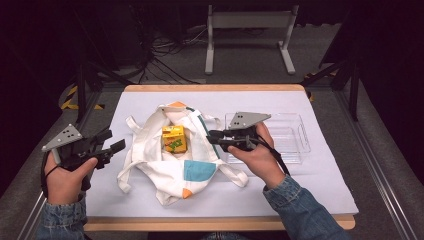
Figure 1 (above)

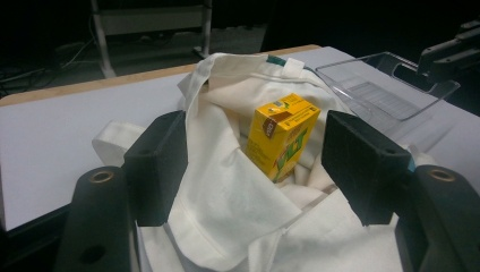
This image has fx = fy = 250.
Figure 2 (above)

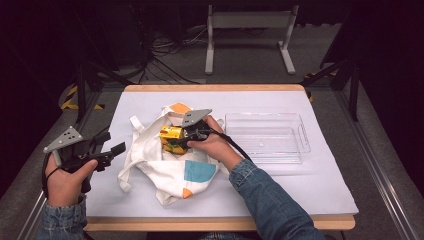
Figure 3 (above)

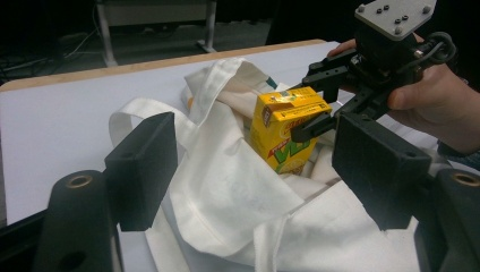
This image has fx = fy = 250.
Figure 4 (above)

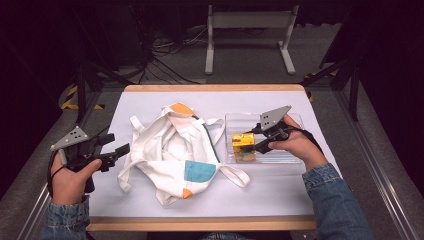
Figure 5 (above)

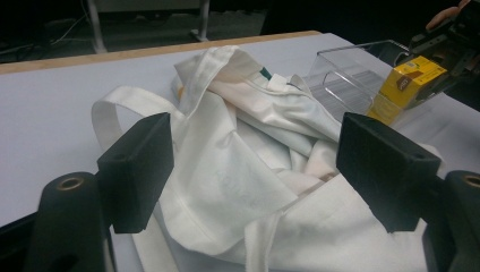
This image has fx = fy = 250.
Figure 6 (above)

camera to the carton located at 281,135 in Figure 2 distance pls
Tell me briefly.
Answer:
Roughly 23.3 cm.
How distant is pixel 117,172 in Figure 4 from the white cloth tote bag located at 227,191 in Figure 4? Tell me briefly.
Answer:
~17.3 cm
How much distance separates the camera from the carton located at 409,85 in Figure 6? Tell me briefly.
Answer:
The camera is 32.1 cm from the carton located at 409,85 in Figure 6.
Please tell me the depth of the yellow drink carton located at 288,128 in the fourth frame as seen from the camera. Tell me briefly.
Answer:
The depth is 23.5 cm.
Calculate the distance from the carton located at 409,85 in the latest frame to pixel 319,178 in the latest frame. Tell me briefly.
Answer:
About 18.5 cm, straight-line.
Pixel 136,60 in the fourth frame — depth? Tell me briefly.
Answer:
171.6 cm or so.
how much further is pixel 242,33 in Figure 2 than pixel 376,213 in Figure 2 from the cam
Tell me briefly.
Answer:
253.5 cm behind.
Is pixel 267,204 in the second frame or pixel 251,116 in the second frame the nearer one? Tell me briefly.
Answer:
pixel 267,204 in the second frame
